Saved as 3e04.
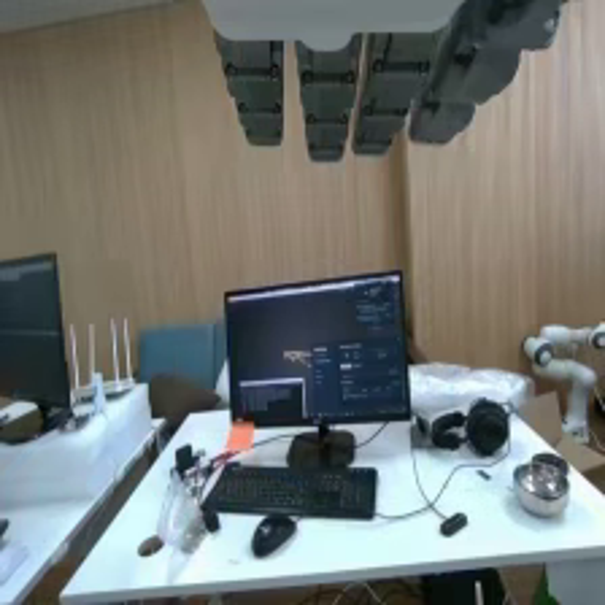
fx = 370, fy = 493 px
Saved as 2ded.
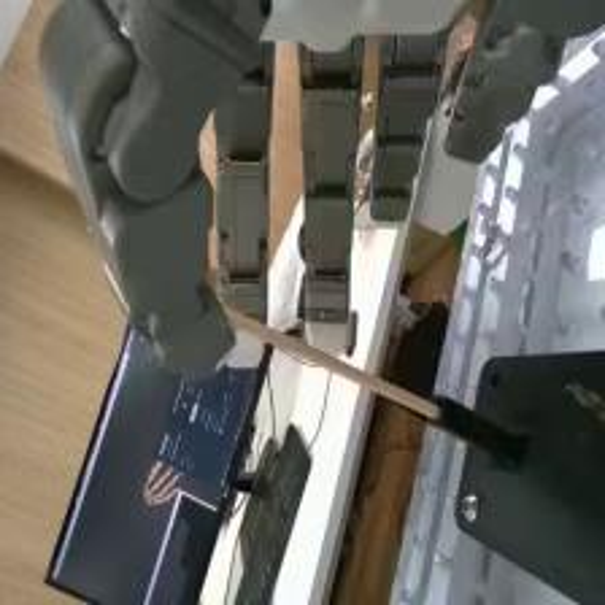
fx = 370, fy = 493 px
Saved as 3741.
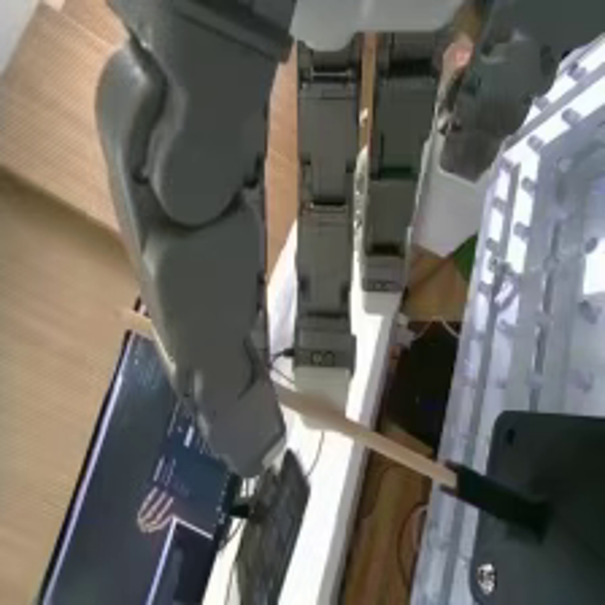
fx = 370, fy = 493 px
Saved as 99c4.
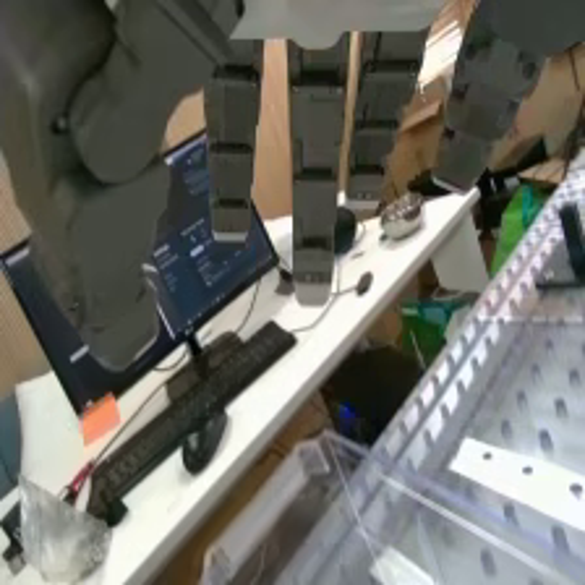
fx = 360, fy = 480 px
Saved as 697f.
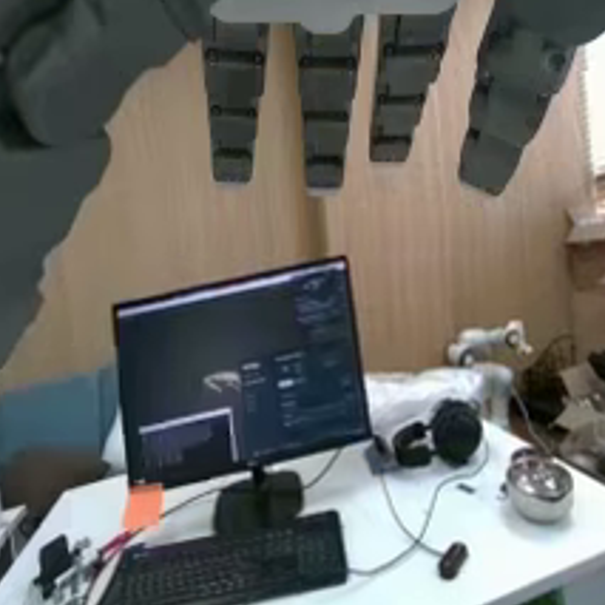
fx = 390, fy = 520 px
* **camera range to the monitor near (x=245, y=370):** 89.1 cm.
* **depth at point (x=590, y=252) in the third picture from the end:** 21.3 cm.
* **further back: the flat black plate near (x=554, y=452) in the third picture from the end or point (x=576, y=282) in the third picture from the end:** Point (x=576, y=282) in the third picture from the end.
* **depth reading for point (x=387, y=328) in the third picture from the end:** 56.5 cm.
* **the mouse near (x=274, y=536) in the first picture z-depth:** 82.2 cm.
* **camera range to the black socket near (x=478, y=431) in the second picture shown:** 16.8 cm.
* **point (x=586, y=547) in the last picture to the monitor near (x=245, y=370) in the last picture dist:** 67.5 cm.
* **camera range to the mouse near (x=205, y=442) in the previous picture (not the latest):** 57.5 cm.
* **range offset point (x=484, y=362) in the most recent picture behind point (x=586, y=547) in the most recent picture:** 218.6 cm.
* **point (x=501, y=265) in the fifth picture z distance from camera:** 291.5 cm.
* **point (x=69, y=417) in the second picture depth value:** 232.1 cm.
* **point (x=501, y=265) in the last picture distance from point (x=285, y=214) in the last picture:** 165.8 cm.
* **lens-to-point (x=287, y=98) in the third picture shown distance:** 288.7 cm.
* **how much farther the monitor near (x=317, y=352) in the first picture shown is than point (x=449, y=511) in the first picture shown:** 25.9 cm.
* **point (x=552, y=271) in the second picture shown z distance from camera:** 22.8 cm.
